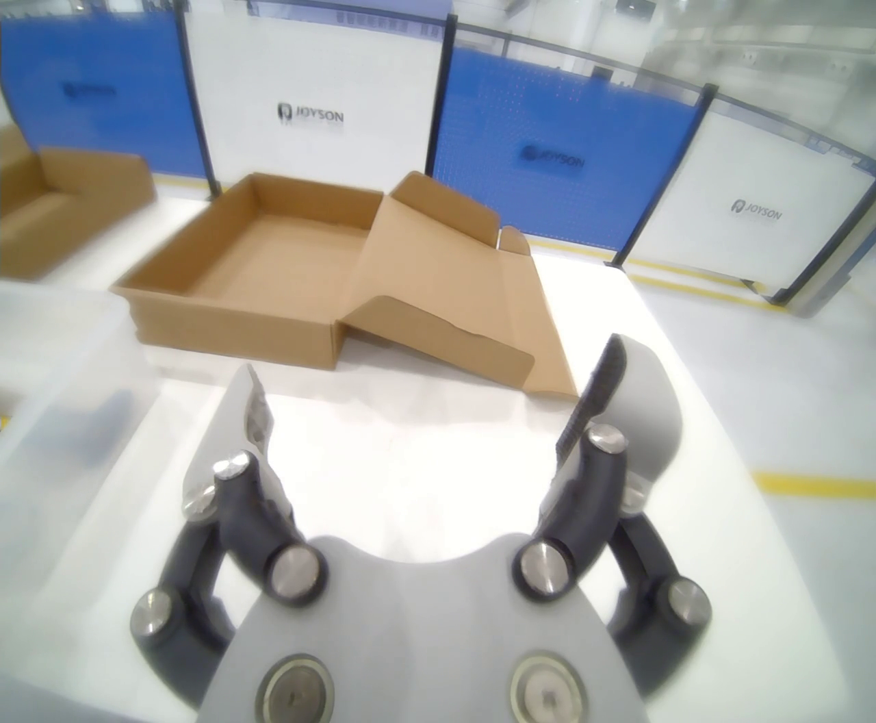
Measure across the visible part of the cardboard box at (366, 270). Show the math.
Real size ≈ 48.9 cm
Opposite edges: (164, 247), (541, 290)
Apparent size = √((541 − 164)² + (290 − 247)²) = 379 px
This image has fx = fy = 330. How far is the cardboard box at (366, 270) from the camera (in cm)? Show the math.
Depth = focal length × real size ÷ apparent size = 330 × 48.9 ÷ 379 = 42.6 cm
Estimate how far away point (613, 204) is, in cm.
221.1
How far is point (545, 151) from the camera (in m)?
2.007
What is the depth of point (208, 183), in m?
2.325
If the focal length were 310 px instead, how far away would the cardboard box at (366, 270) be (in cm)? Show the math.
Depth = focal length × real size ÷ apparent size = 310 × 48.9 ÷ 379 = 40.0 cm
